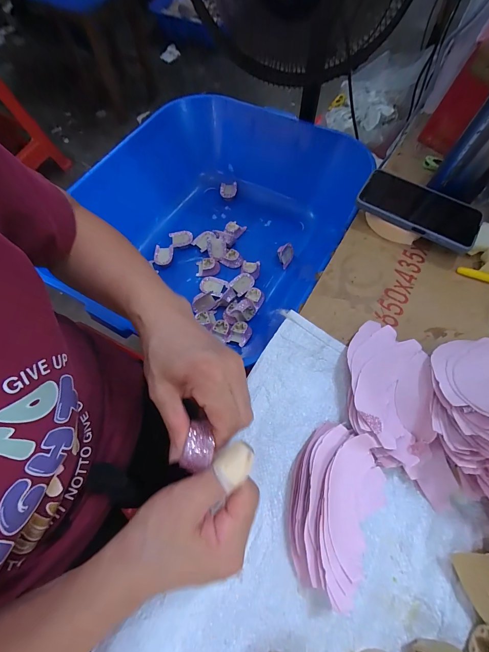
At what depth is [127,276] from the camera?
0.265m

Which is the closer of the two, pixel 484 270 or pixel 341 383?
pixel 341 383

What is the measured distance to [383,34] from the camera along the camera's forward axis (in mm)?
439

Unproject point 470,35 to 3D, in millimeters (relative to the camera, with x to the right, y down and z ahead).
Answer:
(341, -437, 438)

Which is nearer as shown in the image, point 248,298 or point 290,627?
point 290,627

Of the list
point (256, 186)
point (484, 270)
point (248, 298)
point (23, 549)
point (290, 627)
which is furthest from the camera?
point (256, 186)

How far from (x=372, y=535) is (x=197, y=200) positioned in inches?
31.34

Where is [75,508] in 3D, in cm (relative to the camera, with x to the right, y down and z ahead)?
(-16.8, 18.2, 28.5)

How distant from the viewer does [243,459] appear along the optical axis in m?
0.203

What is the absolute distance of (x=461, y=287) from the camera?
15.54 inches

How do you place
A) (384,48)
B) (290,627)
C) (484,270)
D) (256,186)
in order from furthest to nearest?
1. (384,48)
2. (256,186)
3. (484,270)
4. (290,627)

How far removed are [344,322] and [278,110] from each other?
22.45 inches

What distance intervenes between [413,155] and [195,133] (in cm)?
51.2

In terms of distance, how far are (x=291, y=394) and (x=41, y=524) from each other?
25.6 centimetres

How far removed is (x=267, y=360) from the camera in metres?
0.349

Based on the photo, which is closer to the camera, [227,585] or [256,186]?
[227,585]

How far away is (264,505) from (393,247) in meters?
0.374

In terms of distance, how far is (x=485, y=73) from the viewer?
39.8 centimetres

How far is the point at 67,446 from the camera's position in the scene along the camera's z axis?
0.701 ft

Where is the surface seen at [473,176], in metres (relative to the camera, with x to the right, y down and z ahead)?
(0.317, -0.206, 0.399)

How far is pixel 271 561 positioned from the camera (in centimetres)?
27.0

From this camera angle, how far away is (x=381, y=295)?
0.385 meters

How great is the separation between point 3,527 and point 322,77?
2.361ft
